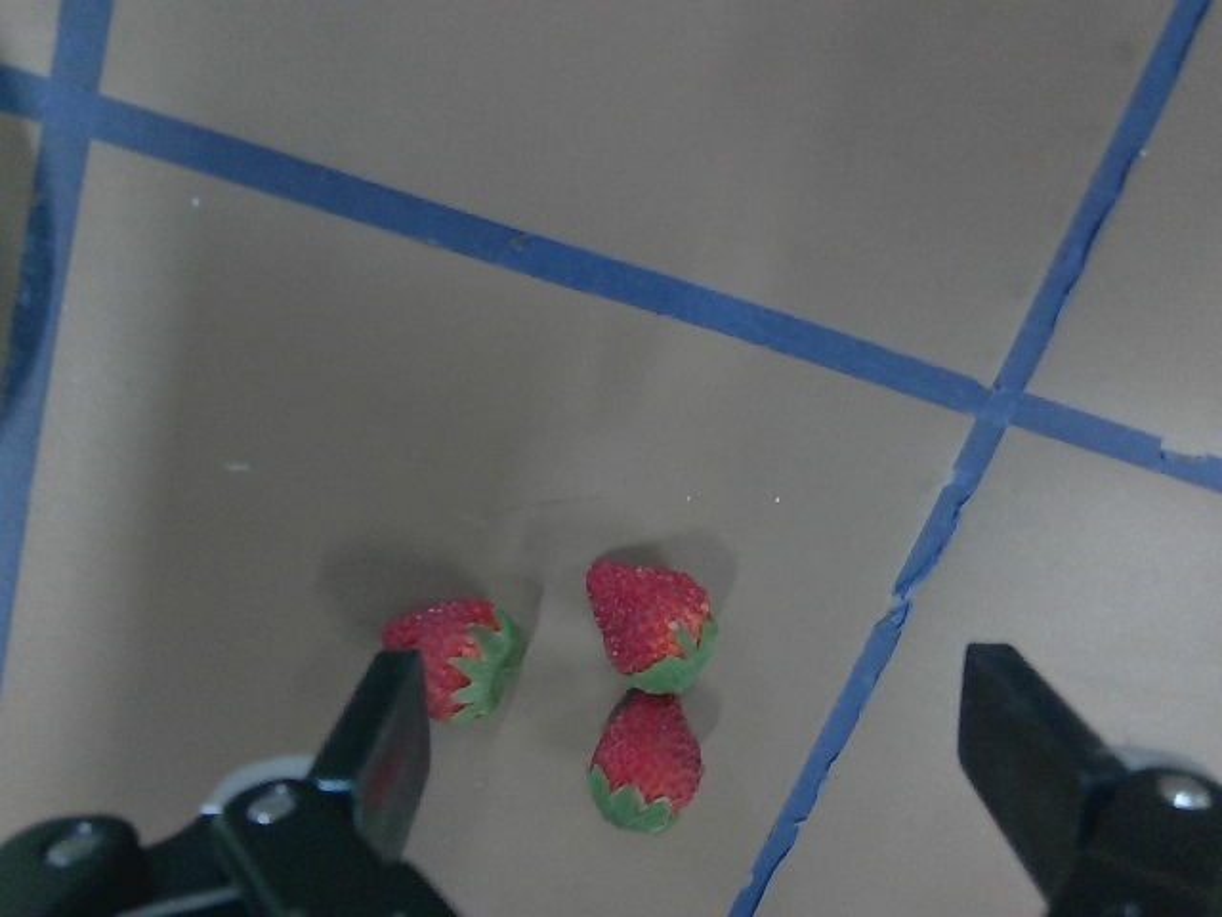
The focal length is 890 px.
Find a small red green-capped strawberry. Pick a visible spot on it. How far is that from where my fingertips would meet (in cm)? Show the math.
Where the fingertips would meet: pixel (690, 672), depth ≈ 15.9 cm
Small red green-capped strawberry: pixel (468, 640), depth ≈ 22.4 cm
Forward = object depth - fingertip depth = 22.4 - 15.9 = 6.5 cm
Right of the fingertips ≈ -5.1 cm
Down from the fingertips ≈ 0.8 cm
Distance = √(forward² + right² + down²) = √(6.5² + (-5.1)² + 0.8²) = 8.3 cm
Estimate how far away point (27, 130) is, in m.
0.193
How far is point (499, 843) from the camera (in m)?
0.279
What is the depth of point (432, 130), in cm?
20.4
